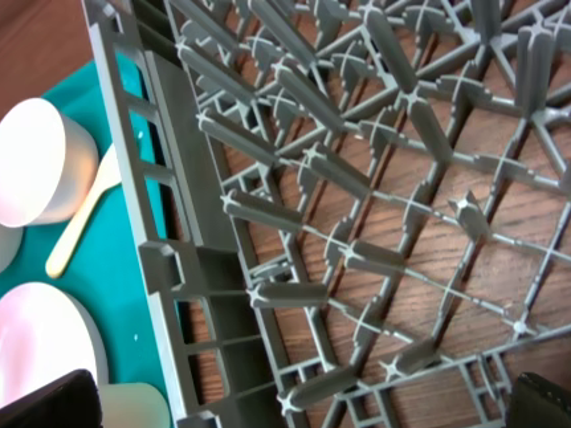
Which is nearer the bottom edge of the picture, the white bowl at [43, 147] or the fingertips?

the fingertips

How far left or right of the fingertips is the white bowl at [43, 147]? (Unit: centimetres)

24.3 cm left

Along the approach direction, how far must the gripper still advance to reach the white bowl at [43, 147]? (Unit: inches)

roughly 12.7 in

